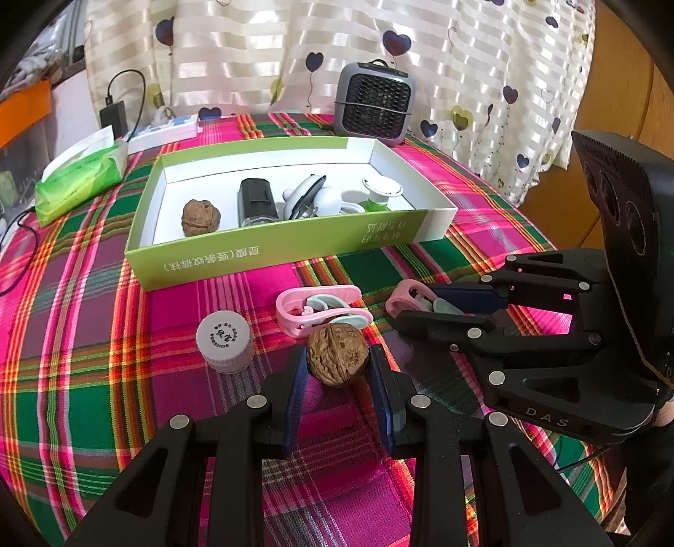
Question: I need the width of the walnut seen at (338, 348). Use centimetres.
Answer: 2.6 cm.

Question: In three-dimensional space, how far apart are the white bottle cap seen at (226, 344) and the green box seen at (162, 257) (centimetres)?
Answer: 6.5 cm.

